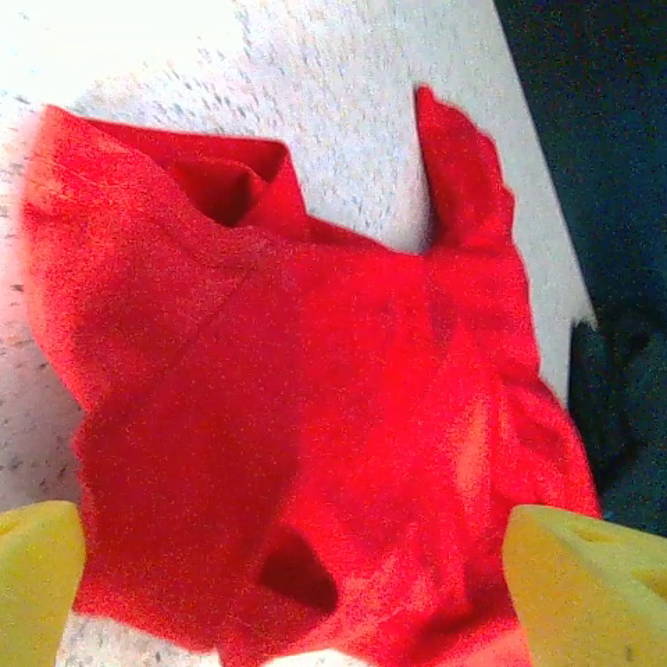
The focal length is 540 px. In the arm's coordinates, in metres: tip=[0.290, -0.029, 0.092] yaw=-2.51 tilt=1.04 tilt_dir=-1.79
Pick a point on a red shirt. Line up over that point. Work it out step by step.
Red shirt: pixel (299, 391)
Where the gripper would land: (151, 504)
Gap right in the picture ~ 0.041 m
Gap up in the picture ~ 0.026 m
Picture right, in the arm's axes = (cos(yaw), sin(yaw)) = (cos(-2.51), sin(-2.51)) = (-0.807, -0.590)
Picture up, in the arm's axes = (-sin(yaw), cos(yaw)) = (0.590, -0.807)
Move = gap right * picture right + gap up * picture up = 0.041 * (-0.807, -0.590) + 0.026 * (0.590, -0.807) = (-0.018, -0.045) m
Target = tip + move = (0.290, -0.029) + (-0.018, -0.045) = (0.272, -0.074) m
Distance to move = sqrt((-0.018)**2 + (-0.045)**2) = 0.048 m
Lined up before moving (within 0.02 m)? 0.048 >= 0.02, so no
